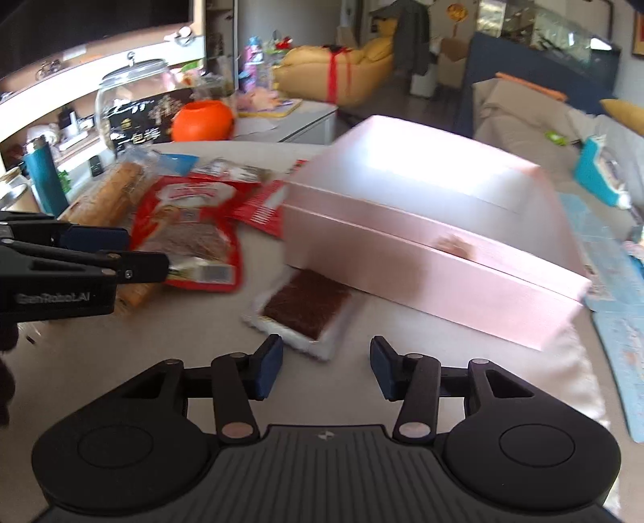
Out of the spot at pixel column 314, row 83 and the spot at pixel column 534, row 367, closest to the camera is the spot at pixel column 534, row 367.
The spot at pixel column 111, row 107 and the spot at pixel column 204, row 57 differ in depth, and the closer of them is the spot at pixel column 111, row 107.
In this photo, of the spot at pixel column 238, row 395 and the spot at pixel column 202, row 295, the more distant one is the spot at pixel column 202, row 295.
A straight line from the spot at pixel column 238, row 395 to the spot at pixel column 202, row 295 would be 14 cm long.
